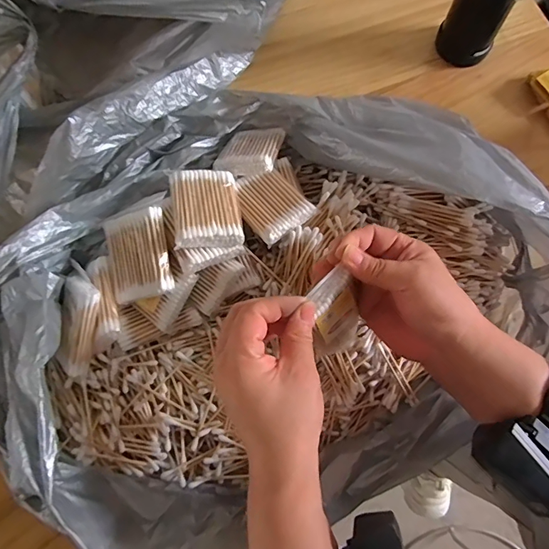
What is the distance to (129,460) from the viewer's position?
38.7cm

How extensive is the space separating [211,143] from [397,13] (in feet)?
1.087

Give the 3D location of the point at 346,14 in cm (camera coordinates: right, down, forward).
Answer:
(9.7, -34.8, 56.2)

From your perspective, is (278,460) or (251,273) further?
(251,273)

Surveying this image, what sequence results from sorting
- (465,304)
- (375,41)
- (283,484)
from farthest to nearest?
1. (375,41)
2. (465,304)
3. (283,484)

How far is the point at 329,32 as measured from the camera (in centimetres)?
55.2

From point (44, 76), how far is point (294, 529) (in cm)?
52.6

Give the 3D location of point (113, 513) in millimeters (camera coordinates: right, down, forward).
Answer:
(-117, 175, 332)

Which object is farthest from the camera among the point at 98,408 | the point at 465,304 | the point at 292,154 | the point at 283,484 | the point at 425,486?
the point at 425,486

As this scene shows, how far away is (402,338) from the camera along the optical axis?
336 mm

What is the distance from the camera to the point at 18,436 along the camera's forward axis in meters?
0.297

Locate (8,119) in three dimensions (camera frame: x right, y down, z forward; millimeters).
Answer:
(-243, -143, 416)

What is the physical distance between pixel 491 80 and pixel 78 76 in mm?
512

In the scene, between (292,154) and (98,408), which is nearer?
(98,408)

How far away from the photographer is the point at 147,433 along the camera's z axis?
0.396m

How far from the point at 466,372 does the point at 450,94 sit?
36.7cm

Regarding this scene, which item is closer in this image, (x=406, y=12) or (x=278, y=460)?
(x=278, y=460)

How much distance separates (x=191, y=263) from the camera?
14.40 inches

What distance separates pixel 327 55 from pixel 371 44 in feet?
0.198

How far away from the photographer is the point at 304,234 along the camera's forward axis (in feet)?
1.278

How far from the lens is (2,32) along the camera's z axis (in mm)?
394

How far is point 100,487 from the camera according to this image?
1.131ft

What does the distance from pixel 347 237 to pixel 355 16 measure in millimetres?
396
